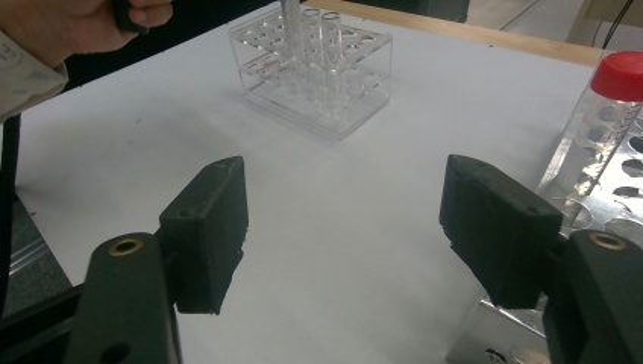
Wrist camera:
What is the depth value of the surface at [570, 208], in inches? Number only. 6.1
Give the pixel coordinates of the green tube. no green tube in view
